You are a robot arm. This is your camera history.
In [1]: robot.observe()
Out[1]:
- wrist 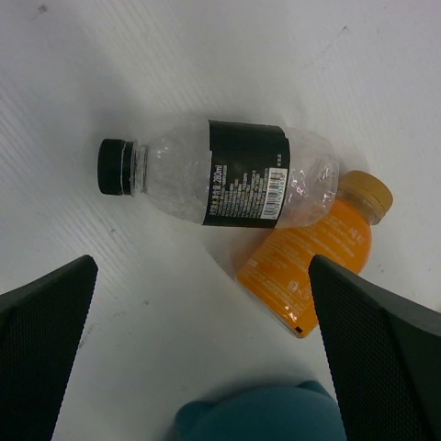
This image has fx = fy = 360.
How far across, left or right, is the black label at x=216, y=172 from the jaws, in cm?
0.8 cm right

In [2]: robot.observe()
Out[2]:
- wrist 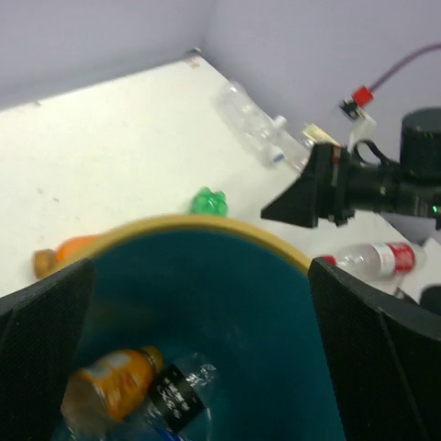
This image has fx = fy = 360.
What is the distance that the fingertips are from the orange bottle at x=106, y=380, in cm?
26.9 cm

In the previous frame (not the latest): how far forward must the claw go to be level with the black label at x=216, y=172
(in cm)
6.4 cm

